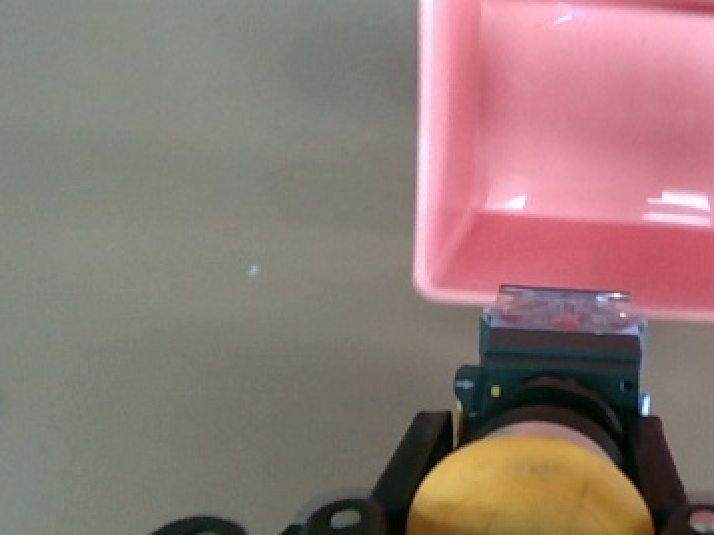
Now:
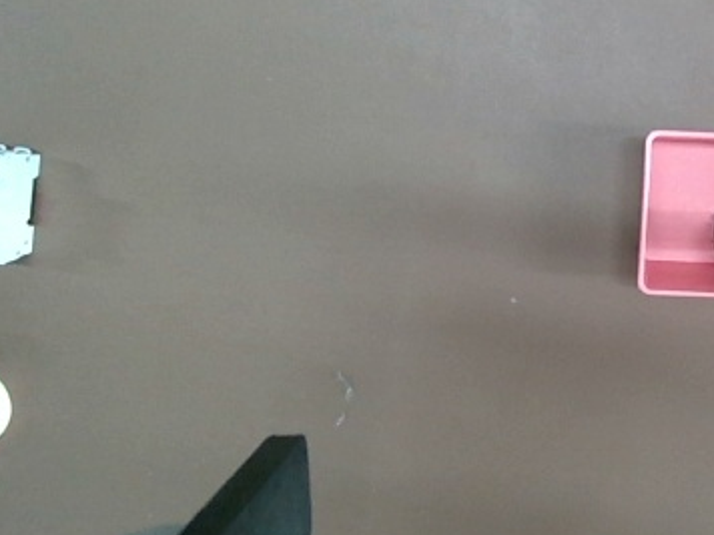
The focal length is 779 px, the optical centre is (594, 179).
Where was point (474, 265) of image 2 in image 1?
[176, 210]
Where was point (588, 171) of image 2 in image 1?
[373, 46]
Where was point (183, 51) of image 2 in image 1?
out of view
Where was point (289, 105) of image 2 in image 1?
out of view
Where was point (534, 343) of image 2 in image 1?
[292, 344]
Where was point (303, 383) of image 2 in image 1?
out of view
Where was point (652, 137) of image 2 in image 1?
out of view
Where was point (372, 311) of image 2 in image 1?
[7, 281]
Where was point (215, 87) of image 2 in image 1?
out of view
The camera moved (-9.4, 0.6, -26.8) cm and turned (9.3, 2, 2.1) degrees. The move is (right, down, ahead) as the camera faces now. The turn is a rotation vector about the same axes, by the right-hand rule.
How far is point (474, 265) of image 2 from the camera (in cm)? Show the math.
In image 1: (176, 210)
Lens distortion: small
With the camera's turn undone = (176, 210) rotated by (-9.3, -2, -2.1) degrees = (134, 357)
Shift in x = 134 - 474 = -340 px
Pixels from centre = 134 - 594 = -460 px
Depth = (focal length × move right - pixels from centre × move ahead) / shift = (779 × (-9.4) - (-460) × (-26.8)) / (-340) = (-7322.6 - 12328) / (-340) = -19650.6 / (-340) = 57.8 cm
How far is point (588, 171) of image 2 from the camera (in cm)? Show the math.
In image 1: (373, 46)
Lens distortion: small
With the camera's turn undone = (373, 46) rotated by (-9.3, -2, -2.1) degrees = (344, 182)
Shift in x = 344 - 588 = -244 px
Pixels from centre = 344 - 594 = -250 px
Depth = (focal length × move right - pixels from centre × move ahead) / shift = (779 × (-9.4) - (-250) × (-26.8)) / (-244) = (-7322.6 - 6700) / (-244) = -14022.6 / (-244) = 57.5 cm
